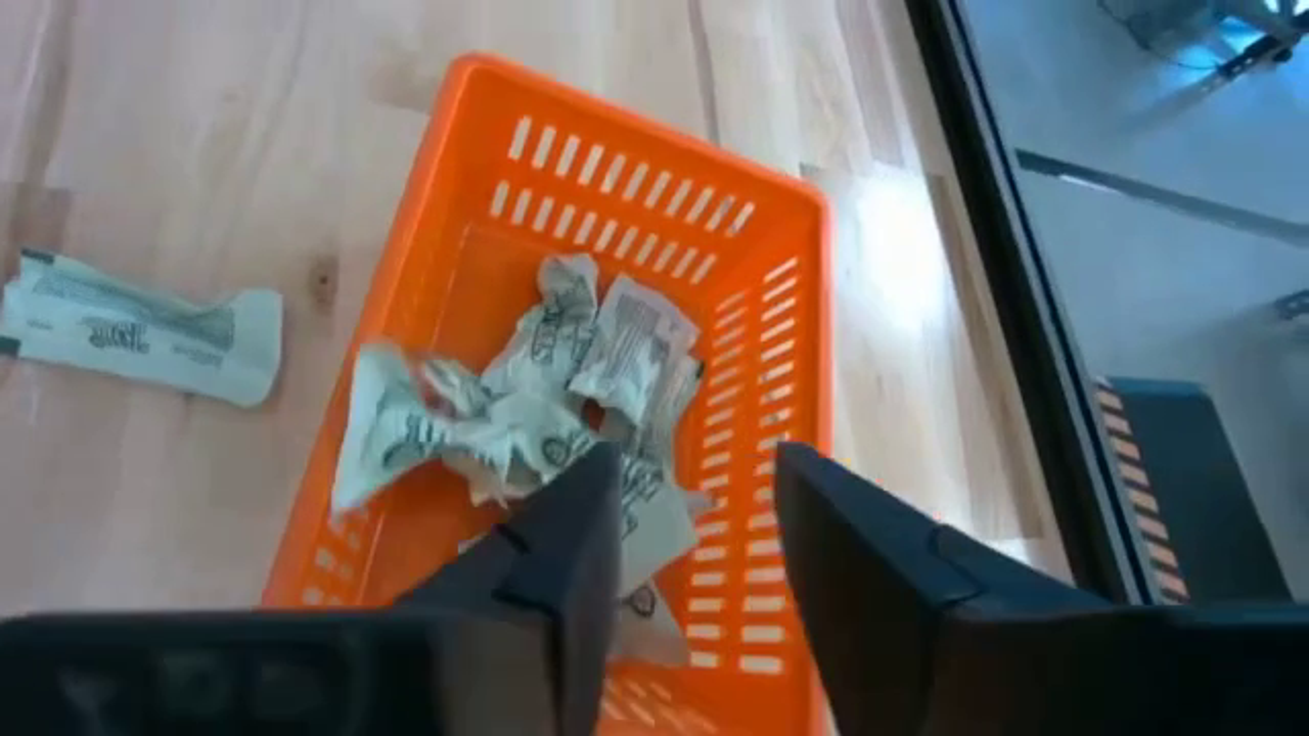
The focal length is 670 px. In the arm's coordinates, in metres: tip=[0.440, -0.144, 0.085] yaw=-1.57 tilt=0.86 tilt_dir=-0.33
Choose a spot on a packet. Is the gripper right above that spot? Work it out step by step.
Packet: at (84, 319)
Going straight down, the gripper lands at: (570, 560)
Error right in the picture ≈ -0.124 m
Error up in the picture ≈ 0.046 m
Picture right, in the arm's axes = (cos(yaw), sin(yaw)) = (cos(-1.57), sin(-1.57)) = (0.001, -1.000)
Picture up, in the arm's axes = (-sin(yaw), cos(yaw)) = (1.000, 0.001)
Move = error right * picture right + error up * picture up = -0.124 * (0.001, -1.000) + 0.046 * (1.000, 0.001) = (0.046, 0.124) m
Goal = tip + move = (0.440, -0.144) + (0.046, 0.124) = (0.486, -0.020) m
Distance to move = sqrt(0.046^2 + 0.124^2) = 0.132 m
Lined up (within 0.02 m)? 0.132 >= 0.02, so no
